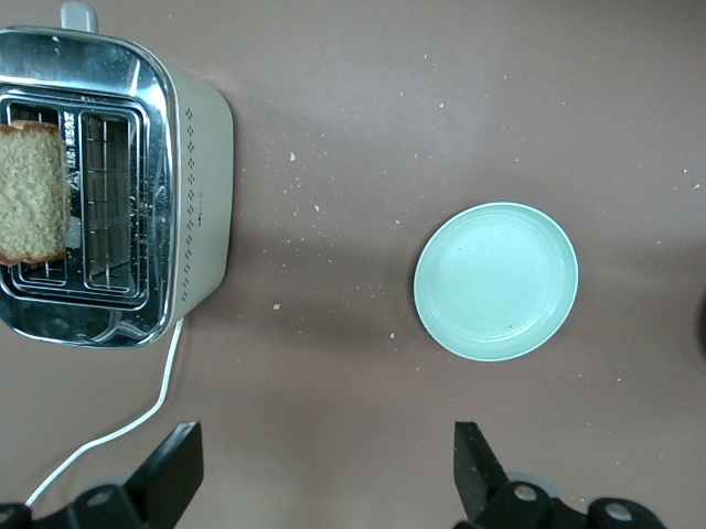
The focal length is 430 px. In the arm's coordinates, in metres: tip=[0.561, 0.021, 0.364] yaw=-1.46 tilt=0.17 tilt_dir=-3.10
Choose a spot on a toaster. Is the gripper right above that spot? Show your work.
Toaster: at (146, 129)
Where the gripper would land: (351, 243)
Offset right in the picture ≈ -0.147 m
Offset up in the picture ≈ 0.126 m
Picture right, in the arm's axes = (cos(yaw), sin(yaw)) = (cos(-1.46), sin(-1.46)) = (0.111, -0.994)
Picture up, in the arm's axes = (-sin(yaw), cos(yaw)) = (0.994, 0.111)
Move = offset right × picture right + offset up × picture up = -0.147 × (0.111, -0.994) + 0.126 × (0.994, 0.111) = (0.109, 0.160) m
New position = tip + move = (0.561, 0.021) + (0.109, 0.160) = (0.670, 0.181) m
Length of the move = √(0.109² + 0.160²) = 0.194 m
Lined up (within 0.02 m)? 0.194 ≥ 0.02, so no
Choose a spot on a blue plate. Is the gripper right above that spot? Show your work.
Blue plate: at (496, 276)
Where the gripper would land: (351, 243)
Offset right in the picture ≈ 0.179 m
Offset up in the picture ≈ -0.042 m
Picture right, in the arm's axes = (cos(yaw), sin(yaw)) = (cos(-1.46), sin(-1.46)) = (0.111, -0.994)
Picture up, in the arm's axes = (-sin(yaw), cos(yaw)) = (0.994, 0.111)
Move = offset right × picture right + offset up × picture up = 0.179 × (0.111, -0.994) + (-0.042) × (0.994, 0.111) = (-0.022, -0.183) m
New position = tip + move = (0.561, 0.021) + (-0.022, -0.183) = (0.539, -0.162) m
Length of the move = √((-0.022)² + (-0.183)²) = 0.184 m
Lined up (within 0.02 m)? 0.184 ≥ 0.02, so no
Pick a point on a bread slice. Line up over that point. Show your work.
Bread slice: at (35, 190)
Where the gripper would land: (351, 243)
Offset right in the picture ≈ -0.233 m
Offset up in the picture ≈ 0.083 m
Picture right, in the arm's axes = (cos(yaw), sin(yaw)) = (cos(-1.46), sin(-1.46)) = (0.111, -0.994)
Picture up, in the arm's axes = (-sin(yaw), cos(yaw)) = (0.994, 0.111)
Move = offset right × picture right + offset up × picture up = -0.233 × (0.111, -0.994) + 0.083 × (0.994, 0.111) = (0.057, 0.241) m
New position = tip + move = (0.561, 0.021) + (0.057, 0.241) = (0.618, 0.262) m
Length of the move = √(0.057² + 0.241²) = 0.248 m
Lined up before the move (within 0.02 m)? 0.248 ≥ 0.02, so no
